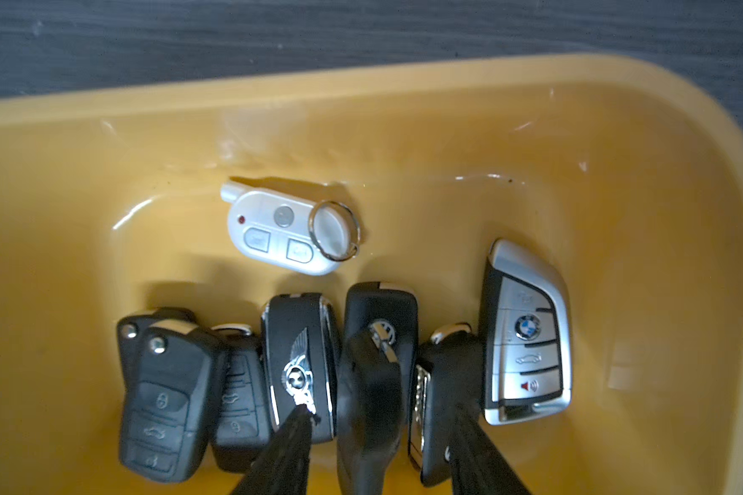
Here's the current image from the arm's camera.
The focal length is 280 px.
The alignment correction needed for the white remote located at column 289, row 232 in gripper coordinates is 4 cm left and 4 cm up.
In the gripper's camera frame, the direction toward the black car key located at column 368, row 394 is up.
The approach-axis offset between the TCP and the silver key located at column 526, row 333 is 3 cm.
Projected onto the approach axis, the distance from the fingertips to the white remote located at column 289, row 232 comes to 5 cm.
